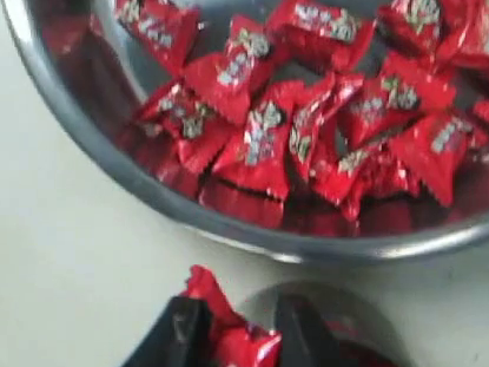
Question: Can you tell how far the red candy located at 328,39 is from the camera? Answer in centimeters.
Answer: 20.3 cm

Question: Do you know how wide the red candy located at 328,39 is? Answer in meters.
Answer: 0.021 m

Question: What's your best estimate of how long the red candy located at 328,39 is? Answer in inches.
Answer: 1.4 in

